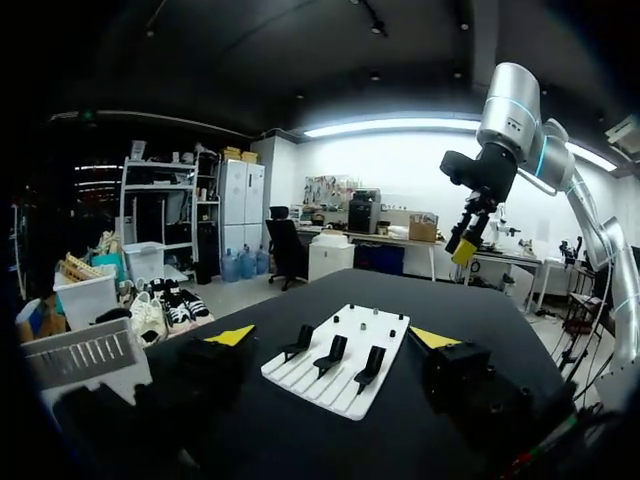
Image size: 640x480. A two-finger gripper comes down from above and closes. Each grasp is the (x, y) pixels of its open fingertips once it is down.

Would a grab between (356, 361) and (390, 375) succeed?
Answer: Yes

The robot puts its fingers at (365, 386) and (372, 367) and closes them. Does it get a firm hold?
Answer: No

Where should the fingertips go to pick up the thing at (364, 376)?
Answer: [[355, 371], [384, 380]]

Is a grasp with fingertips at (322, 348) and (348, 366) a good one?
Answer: Yes

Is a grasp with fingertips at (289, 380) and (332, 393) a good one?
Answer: No

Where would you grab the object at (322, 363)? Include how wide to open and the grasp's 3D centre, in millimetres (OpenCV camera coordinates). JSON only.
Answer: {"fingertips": [[314, 353], [351, 370]], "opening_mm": 64, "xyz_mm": [-4, 160, 278]}

